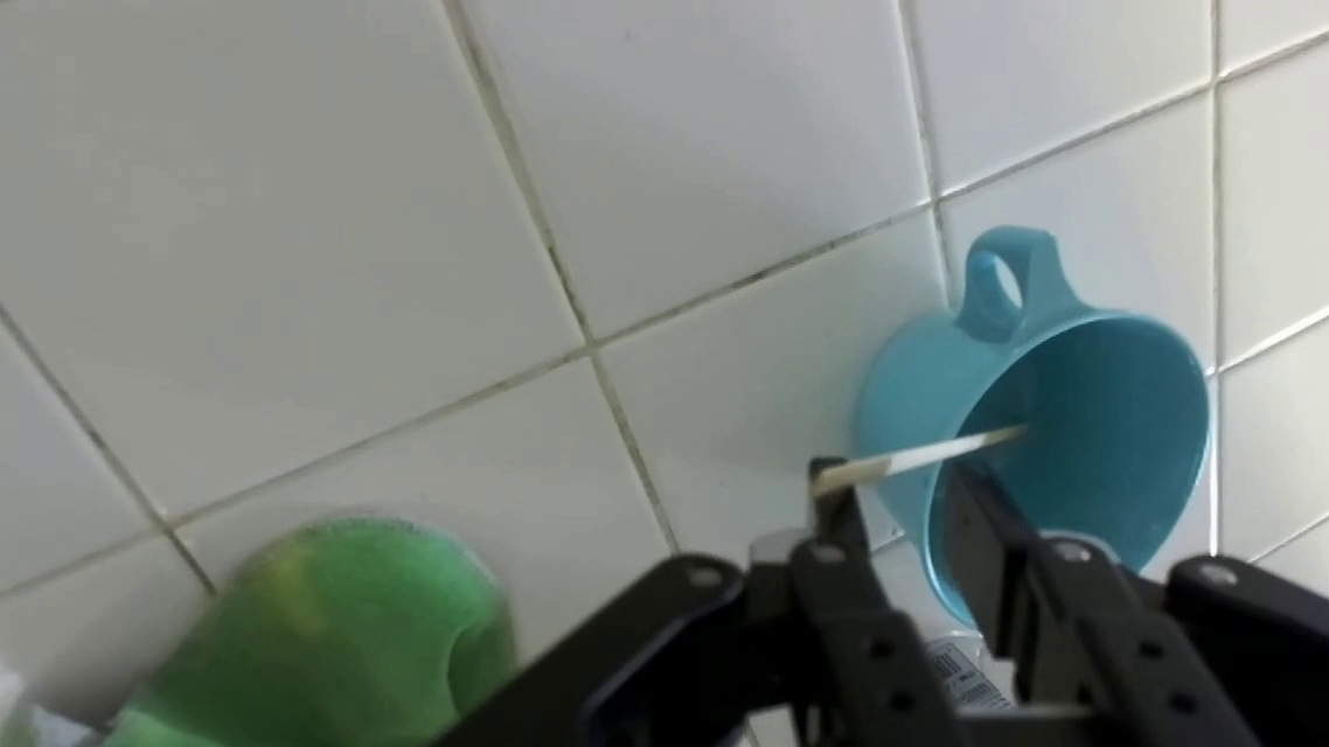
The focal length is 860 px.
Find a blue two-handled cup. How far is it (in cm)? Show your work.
Position in the image: (915, 386)
Opposite edges: (908, 324), (1207, 450)
Apparent size = sqrt((1207 - 908)^2 + (450 - 324)^2) = 324 px
Real size ≈ 9.2 cm
Distance from the camera = focal length * real size / apparent size = 860 * 9.2 / 324 = 24.4 cm
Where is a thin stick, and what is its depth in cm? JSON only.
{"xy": [930, 456], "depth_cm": 21.9}
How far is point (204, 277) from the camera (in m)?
0.191
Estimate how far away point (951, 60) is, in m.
0.242
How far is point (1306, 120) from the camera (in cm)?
30.5
